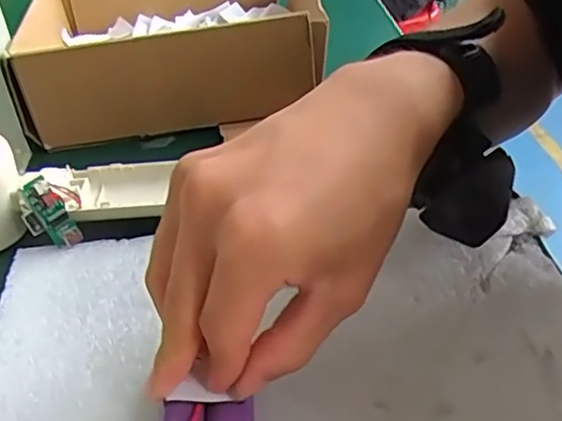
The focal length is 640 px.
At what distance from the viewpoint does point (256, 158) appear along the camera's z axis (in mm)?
204

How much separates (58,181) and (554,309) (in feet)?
0.893

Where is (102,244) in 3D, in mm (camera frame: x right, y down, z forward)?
(-96, 18, 343)

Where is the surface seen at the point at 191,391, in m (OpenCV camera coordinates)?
(-0.033, 0.068, 0.238)

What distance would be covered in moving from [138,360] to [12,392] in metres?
0.054

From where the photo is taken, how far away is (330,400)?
25.8 centimetres

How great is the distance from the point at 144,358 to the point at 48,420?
1.81 inches

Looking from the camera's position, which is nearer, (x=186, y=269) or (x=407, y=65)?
(x=186, y=269)

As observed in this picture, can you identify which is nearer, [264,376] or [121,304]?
[264,376]

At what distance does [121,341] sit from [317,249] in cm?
13.2

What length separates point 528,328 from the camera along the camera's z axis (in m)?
0.277

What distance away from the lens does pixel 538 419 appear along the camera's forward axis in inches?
9.56

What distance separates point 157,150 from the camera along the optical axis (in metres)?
0.446

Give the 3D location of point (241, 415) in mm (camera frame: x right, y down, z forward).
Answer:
(-15, 76, 237)

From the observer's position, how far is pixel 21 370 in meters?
0.278

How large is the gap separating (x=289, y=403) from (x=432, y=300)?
0.085 meters

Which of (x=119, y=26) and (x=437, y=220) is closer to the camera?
(x=437, y=220)

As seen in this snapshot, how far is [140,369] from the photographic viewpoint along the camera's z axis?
0.274 meters

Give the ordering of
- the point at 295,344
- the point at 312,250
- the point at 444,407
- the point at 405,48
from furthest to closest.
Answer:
the point at 405,48, the point at 444,407, the point at 295,344, the point at 312,250

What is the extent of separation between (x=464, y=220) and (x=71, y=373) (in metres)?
0.182

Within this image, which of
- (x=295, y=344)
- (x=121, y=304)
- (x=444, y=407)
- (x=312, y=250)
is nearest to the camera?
(x=312, y=250)

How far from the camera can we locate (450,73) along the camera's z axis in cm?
26.7

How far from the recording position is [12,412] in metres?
0.261
